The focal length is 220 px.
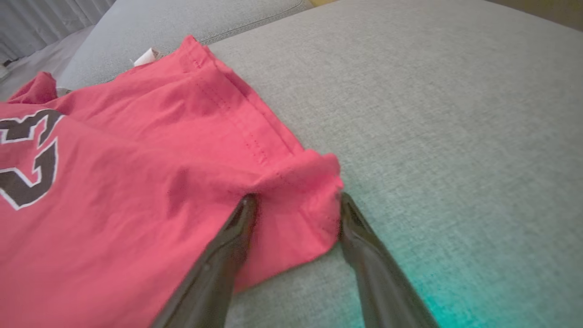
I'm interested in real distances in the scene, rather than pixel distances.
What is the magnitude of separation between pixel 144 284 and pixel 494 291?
129mm

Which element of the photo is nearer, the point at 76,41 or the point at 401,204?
the point at 401,204

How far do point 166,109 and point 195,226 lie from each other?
0.10m

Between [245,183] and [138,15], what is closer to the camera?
[245,183]

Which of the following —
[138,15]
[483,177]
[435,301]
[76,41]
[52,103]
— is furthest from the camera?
[76,41]

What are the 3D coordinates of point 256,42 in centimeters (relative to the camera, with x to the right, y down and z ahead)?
(-3.6, -14.4, 22.8)

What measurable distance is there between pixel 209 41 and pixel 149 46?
0.356 feet

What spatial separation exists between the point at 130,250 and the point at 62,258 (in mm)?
38

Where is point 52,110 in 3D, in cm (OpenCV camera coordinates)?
(-18.5, -5.5, 16.5)

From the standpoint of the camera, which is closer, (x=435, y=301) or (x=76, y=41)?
(x=435, y=301)

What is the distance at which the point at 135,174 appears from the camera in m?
0.11

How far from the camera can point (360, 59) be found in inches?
6.57

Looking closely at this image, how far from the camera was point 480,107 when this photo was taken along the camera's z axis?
0.396 ft

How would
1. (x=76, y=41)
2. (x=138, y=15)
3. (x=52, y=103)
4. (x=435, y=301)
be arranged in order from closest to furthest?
(x=435, y=301), (x=52, y=103), (x=138, y=15), (x=76, y=41)

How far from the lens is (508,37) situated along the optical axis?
6.38 inches

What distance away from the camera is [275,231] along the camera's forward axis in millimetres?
97

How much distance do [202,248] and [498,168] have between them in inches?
5.32

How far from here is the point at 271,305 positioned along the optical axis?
0.271 feet

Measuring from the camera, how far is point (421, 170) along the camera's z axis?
10.4cm

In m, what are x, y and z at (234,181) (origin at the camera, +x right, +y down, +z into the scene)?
(-0.026, 0.000, 0.102)

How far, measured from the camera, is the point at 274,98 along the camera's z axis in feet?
0.50

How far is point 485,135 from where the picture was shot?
0.358 ft

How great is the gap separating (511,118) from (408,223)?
0.09m
